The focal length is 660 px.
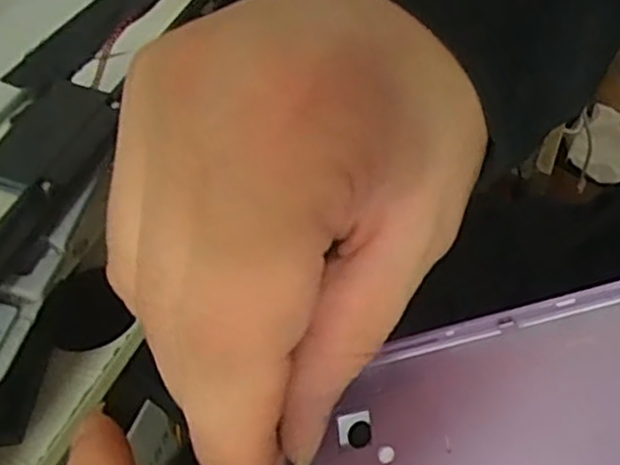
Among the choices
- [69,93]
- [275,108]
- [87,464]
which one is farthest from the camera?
[69,93]

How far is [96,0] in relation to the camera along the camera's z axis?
0.789 feet

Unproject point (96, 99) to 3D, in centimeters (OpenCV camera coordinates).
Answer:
(-6.7, -4.2, 21.0)

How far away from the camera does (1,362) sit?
0.602ft

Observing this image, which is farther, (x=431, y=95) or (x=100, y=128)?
(x=100, y=128)

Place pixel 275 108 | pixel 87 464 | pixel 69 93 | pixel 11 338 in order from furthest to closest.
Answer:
1. pixel 69 93
2. pixel 11 338
3. pixel 87 464
4. pixel 275 108

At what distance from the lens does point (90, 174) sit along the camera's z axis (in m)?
0.202

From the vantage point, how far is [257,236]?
113mm

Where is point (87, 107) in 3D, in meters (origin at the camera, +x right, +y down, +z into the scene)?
(-0.069, -0.039, 0.209)

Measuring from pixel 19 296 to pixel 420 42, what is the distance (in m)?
0.130

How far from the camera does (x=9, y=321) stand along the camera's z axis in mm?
186

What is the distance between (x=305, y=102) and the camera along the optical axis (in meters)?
0.111

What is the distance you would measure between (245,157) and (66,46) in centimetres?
14.2

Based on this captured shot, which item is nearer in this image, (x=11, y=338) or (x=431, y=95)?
(x=431, y=95)

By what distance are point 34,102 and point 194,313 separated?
12.7 cm

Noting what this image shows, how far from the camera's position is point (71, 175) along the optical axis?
0.196m

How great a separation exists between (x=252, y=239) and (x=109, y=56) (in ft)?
0.456

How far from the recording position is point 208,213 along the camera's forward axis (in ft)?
0.394

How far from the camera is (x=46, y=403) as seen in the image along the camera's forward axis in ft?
1.298

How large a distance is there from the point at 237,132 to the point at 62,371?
0.329 m

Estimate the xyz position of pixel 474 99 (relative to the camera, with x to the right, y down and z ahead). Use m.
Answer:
(0.036, -0.029, 0.141)

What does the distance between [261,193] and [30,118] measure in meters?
0.128

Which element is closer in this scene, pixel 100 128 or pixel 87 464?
pixel 87 464
